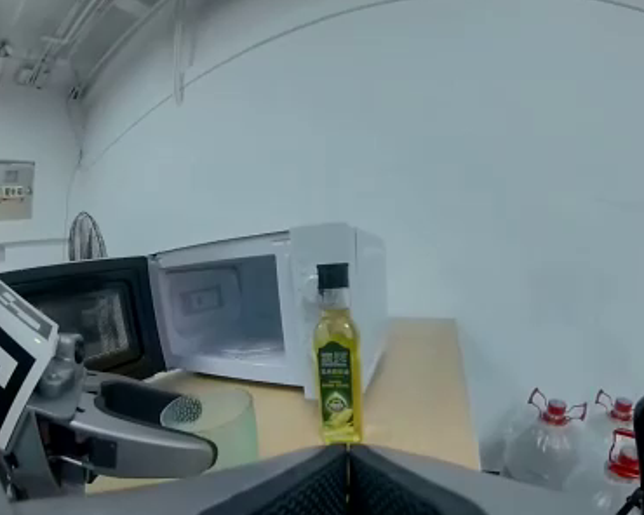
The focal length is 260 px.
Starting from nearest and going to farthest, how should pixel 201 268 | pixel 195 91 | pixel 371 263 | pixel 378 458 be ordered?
pixel 378 458 → pixel 371 263 → pixel 201 268 → pixel 195 91

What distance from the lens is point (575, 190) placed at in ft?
2.20

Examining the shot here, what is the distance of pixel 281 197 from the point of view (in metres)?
1.15

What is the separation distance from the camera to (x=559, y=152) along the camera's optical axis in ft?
2.28

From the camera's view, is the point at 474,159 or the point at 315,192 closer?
the point at 474,159

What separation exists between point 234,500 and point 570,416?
931mm

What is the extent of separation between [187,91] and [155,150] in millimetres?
410

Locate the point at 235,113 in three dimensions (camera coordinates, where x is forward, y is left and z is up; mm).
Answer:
(1276, 435, 727)

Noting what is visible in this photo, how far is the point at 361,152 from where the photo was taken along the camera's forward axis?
3.284 ft

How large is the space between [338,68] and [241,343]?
1.14 meters

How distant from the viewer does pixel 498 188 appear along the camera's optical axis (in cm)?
78.9

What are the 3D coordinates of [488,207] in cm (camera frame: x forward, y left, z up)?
(80.4, -55.7, 18.9)

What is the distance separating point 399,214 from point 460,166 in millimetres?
277

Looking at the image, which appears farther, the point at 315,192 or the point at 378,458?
the point at 315,192

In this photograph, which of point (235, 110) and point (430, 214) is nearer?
point (430, 214)

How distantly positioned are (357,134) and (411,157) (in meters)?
0.23

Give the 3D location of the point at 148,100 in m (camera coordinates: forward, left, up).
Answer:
(1.646, 1.222, 1.147)

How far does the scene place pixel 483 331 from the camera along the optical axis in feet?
2.61

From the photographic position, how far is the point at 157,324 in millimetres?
478

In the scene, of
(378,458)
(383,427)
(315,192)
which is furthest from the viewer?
(315,192)

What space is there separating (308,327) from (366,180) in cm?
78.7

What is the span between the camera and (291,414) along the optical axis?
31.5 centimetres

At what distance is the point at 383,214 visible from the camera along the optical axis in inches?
37.84
